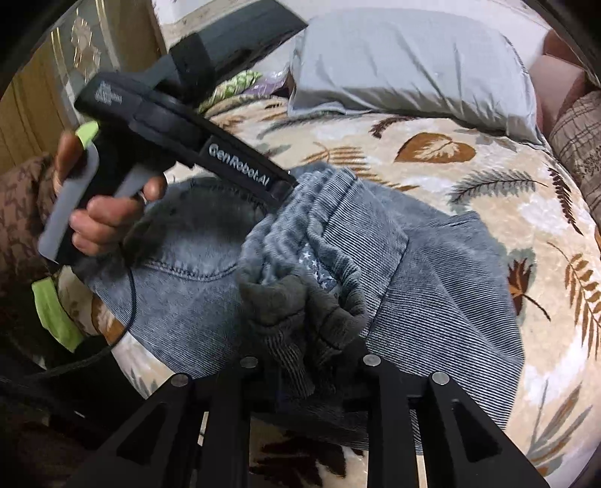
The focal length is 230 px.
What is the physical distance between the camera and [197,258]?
185mm

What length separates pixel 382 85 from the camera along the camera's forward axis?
1.171 ft

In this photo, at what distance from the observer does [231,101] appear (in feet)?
1.847

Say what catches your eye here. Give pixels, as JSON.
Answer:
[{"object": "grey pillow", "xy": [413, 63]}, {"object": "pants", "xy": [431, 300]}, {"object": "green cloth", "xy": [56, 315]}, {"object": "waistband", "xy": [296, 300]}]

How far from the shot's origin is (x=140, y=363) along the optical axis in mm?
163

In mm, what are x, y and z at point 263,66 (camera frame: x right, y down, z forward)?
(-165, -761, 679)

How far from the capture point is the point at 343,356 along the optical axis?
83 millimetres

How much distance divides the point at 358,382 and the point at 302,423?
70 millimetres

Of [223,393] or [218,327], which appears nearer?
[223,393]

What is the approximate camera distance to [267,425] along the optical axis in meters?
0.122

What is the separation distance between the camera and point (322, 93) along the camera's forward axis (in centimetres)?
40.7

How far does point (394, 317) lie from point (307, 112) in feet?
1.576

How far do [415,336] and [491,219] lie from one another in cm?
19.2

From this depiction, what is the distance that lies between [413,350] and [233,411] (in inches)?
3.75

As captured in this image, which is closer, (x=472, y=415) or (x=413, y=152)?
(x=472, y=415)

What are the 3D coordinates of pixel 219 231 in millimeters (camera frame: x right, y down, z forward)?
(-77, -23, 200)

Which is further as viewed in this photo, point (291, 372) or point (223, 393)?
point (291, 372)

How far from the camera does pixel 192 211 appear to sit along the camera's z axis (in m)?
0.206
